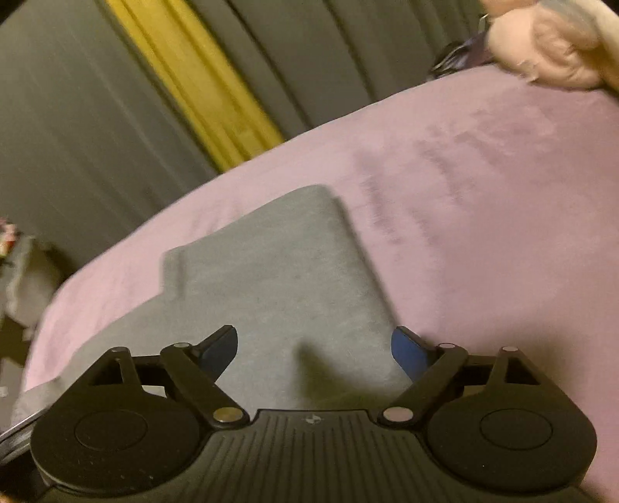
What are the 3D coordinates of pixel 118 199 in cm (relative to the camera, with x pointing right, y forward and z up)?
(-95.4, 114.8, 29.9)

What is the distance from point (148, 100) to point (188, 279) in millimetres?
989

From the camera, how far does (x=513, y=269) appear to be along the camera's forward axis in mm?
190

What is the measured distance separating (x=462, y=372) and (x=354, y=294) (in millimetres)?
164

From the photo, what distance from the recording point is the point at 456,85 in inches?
15.83

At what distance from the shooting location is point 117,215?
3.949ft

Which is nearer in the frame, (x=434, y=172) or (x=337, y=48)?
(x=434, y=172)

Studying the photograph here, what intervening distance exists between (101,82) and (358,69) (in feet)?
3.648

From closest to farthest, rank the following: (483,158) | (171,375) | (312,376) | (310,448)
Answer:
1. (310,448)
2. (171,375)
3. (312,376)
4. (483,158)

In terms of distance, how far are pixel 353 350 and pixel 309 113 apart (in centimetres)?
118.5

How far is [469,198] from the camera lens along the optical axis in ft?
0.822

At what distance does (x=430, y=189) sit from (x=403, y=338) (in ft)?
0.709

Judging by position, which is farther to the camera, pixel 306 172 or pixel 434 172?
pixel 306 172

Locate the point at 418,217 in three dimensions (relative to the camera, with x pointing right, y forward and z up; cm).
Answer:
(10.5, 26.6, 4.2)

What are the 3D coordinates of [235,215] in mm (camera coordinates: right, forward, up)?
(-116, 419, 68)

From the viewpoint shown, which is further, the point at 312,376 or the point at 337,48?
the point at 337,48

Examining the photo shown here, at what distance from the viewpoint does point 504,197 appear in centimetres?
23.0

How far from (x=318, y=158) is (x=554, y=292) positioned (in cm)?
36.4

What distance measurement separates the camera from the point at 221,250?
1.166 ft

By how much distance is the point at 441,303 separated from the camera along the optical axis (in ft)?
0.678

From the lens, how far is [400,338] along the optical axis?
12.2 centimetres

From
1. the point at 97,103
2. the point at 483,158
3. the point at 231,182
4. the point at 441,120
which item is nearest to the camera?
the point at 483,158

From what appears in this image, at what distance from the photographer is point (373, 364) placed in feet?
0.640
